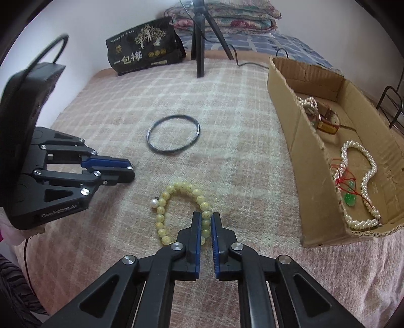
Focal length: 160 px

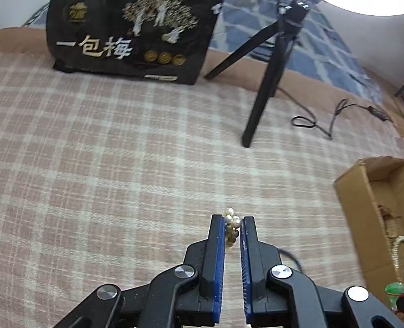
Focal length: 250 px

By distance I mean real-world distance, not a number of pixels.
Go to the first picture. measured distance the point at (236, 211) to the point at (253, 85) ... 226 millimeters
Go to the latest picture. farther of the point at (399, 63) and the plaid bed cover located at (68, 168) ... The point at (399, 63)
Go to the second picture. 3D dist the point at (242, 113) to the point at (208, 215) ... 172 millimeters
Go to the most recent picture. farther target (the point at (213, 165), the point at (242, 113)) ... The point at (242, 113)
